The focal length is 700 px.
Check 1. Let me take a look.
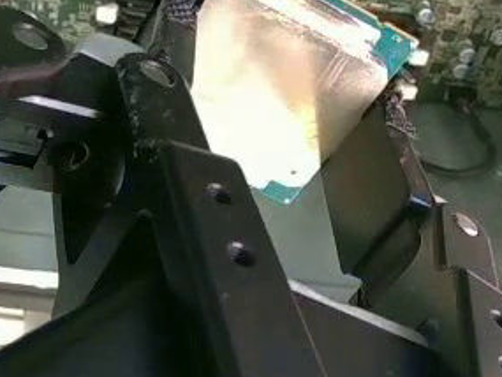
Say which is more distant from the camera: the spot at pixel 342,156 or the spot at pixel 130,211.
the spot at pixel 342,156
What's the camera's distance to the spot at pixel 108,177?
106 millimetres
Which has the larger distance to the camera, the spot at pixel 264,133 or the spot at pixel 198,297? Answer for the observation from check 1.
the spot at pixel 264,133
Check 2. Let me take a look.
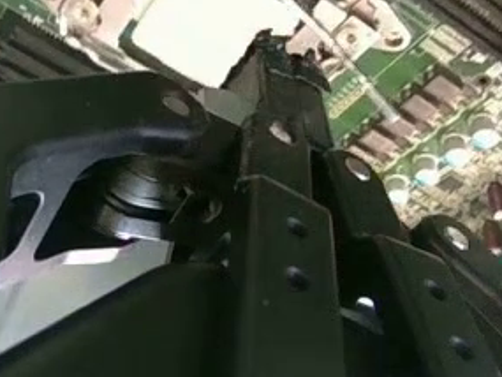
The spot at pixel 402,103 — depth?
224 millimetres
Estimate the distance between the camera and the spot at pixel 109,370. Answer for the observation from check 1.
69 millimetres
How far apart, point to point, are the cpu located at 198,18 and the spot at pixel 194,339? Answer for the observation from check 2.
144 millimetres
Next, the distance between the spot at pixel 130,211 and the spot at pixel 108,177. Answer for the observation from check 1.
16 millimetres
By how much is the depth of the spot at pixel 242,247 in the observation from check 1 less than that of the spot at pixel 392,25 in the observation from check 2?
125 millimetres
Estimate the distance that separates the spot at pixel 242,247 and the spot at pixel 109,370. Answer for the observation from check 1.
20 millimetres
